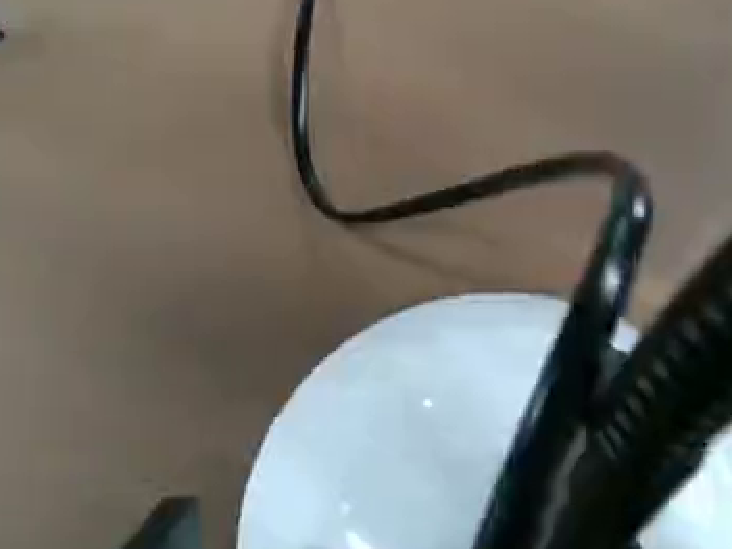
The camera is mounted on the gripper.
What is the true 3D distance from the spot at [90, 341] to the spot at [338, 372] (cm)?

That's roughly 7.2 centimetres.

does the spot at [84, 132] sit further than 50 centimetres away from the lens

No.

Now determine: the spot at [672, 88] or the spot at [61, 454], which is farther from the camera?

The spot at [672, 88].

